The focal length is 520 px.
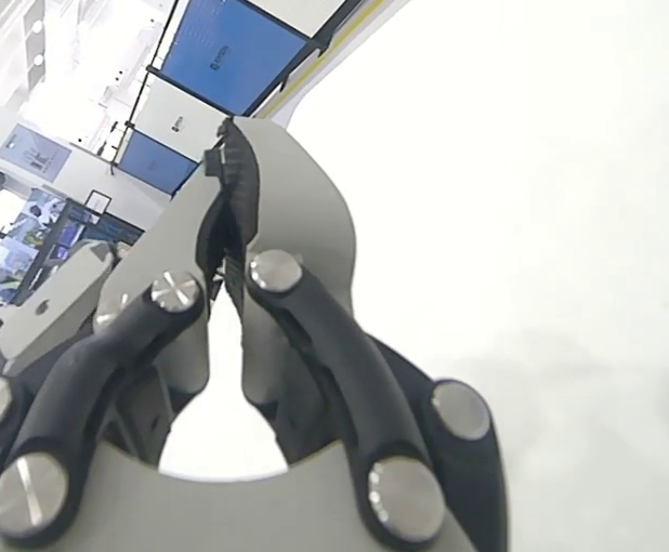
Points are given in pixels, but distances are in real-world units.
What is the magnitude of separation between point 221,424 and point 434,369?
27.5 cm

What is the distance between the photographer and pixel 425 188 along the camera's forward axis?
35.9cm

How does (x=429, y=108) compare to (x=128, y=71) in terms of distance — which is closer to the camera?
(x=429, y=108)

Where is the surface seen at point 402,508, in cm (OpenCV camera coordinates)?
(0.8, 2.8, 7.4)

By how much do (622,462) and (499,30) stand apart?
0.280 m

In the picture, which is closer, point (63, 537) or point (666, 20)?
point (63, 537)

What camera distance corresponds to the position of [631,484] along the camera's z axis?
19.8cm

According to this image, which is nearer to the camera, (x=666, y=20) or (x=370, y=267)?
(x=666, y=20)

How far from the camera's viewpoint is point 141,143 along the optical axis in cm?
451.4

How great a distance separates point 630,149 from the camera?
0.785ft

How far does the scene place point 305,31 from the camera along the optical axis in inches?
116.72

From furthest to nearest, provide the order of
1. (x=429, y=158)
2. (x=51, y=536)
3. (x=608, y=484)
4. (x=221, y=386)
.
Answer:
(x=221, y=386) > (x=429, y=158) > (x=608, y=484) > (x=51, y=536)

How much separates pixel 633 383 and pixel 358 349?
15.4 cm

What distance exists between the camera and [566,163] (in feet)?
0.871

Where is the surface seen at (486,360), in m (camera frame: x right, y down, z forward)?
(0.069, 0.035, 0.264)

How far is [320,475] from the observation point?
0.259ft

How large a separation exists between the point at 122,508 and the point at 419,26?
19.41 inches

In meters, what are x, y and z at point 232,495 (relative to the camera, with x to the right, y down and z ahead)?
(-0.015, 0.029, 0.075)

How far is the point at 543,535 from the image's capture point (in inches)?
8.49

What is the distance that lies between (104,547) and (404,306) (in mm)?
274

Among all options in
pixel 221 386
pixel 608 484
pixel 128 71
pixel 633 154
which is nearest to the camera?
pixel 608 484

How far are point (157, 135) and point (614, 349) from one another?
471.3cm

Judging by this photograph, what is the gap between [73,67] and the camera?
18.058 feet
